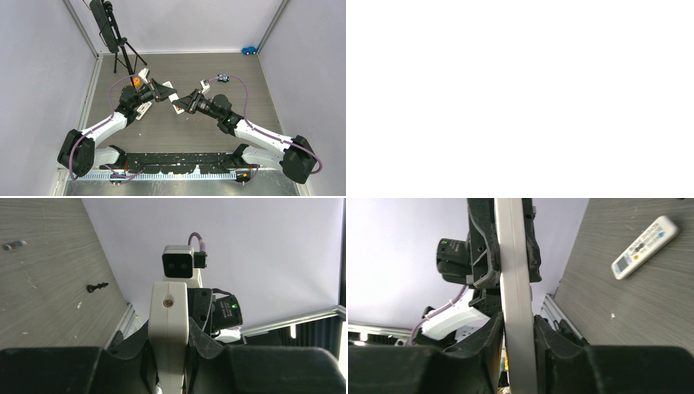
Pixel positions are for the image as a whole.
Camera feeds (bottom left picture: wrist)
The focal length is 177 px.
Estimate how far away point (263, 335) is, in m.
0.980
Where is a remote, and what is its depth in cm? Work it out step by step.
Location: (169, 316)
Edges: (149, 337), (188, 337)
Apparent span = 188 - 149 = 39 px
Real span: about 1.9 cm
Distance = focal length * real span / apparent span = 177 * 1.9 / 39 = 8.6 cm
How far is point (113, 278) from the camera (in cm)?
72.5
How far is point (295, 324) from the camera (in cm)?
85.5
